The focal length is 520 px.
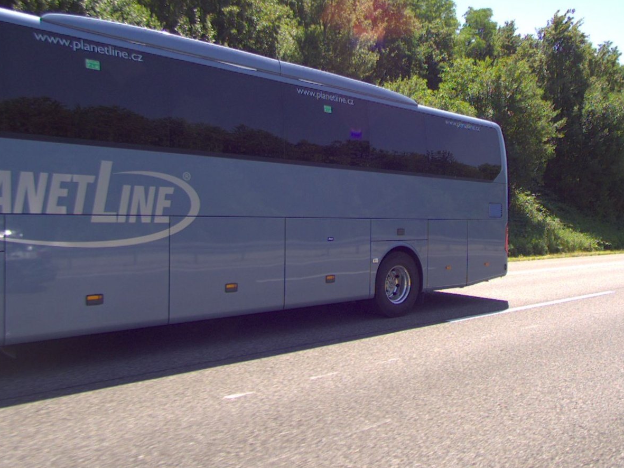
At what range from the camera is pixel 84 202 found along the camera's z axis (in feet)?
18.3

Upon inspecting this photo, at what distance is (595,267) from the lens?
55.9ft

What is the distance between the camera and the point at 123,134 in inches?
225

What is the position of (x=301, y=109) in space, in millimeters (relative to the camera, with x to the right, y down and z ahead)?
(-146, -1693, 7378)

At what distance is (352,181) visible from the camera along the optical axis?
7.66m

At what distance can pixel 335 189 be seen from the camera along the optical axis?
748 centimetres

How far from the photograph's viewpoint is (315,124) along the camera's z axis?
23.4 ft

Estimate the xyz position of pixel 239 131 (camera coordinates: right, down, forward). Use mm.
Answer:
(-904, -1250, 6658)

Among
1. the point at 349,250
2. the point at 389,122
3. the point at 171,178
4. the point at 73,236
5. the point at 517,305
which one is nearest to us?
the point at 73,236

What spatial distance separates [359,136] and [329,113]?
582mm

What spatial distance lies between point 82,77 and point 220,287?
2636mm

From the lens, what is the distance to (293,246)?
7054 millimetres

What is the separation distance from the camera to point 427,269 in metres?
8.76

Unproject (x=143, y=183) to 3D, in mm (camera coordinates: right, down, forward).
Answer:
(-1909, -561, 6072)

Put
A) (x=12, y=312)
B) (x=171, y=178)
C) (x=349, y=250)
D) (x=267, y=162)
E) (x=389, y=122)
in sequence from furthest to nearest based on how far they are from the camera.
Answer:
(x=389, y=122)
(x=349, y=250)
(x=267, y=162)
(x=171, y=178)
(x=12, y=312)

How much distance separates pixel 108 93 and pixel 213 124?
125cm

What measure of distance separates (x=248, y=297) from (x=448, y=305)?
4290mm

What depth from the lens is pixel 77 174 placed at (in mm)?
5615

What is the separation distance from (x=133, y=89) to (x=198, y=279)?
2162 mm

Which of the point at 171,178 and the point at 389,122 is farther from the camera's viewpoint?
the point at 389,122

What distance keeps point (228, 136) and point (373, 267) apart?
2962 mm

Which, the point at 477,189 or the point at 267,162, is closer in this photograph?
the point at 267,162
